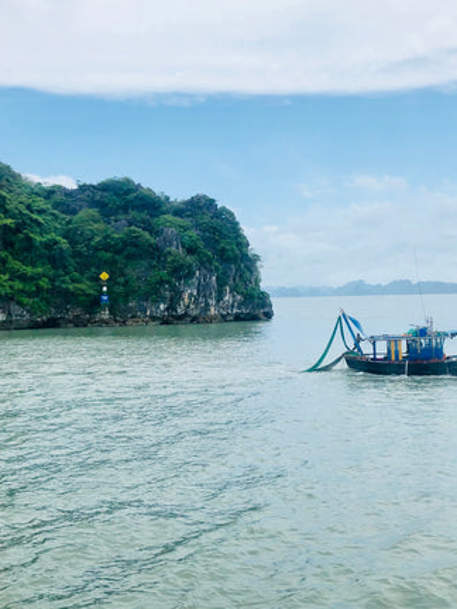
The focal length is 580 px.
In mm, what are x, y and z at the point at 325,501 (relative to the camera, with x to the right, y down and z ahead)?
(1668, 3401, 9871)

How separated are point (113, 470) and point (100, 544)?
382cm

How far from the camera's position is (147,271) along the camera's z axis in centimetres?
7380

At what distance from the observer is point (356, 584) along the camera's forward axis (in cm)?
687

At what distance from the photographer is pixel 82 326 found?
2797 inches

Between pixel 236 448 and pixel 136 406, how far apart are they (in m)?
6.39

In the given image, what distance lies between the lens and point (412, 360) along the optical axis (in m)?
26.1

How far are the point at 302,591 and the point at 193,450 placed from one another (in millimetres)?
6974

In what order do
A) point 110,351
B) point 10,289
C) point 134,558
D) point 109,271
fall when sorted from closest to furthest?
1. point 134,558
2. point 110,351
3. point 10,289
4. point 109,271

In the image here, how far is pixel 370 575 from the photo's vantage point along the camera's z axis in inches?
279

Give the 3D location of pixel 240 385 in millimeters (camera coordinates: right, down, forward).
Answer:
(493, 3364, 23843)

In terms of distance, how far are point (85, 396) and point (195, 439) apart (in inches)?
297

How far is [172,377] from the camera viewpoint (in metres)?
26.2

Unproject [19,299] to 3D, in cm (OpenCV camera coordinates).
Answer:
(-2274, -50, 6287)

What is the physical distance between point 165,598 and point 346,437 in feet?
29.4

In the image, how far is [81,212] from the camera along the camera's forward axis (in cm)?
7916

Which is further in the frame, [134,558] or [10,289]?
[10,289]

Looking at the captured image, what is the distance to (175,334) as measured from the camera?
2165 inches

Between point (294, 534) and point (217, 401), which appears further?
point (217, 401)

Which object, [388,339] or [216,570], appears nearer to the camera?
[216,570]

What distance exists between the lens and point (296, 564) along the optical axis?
7.44 meters

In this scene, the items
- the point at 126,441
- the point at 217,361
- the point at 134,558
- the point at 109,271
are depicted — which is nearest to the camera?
the point at 134,558

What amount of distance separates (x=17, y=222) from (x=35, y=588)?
6164 centimetres
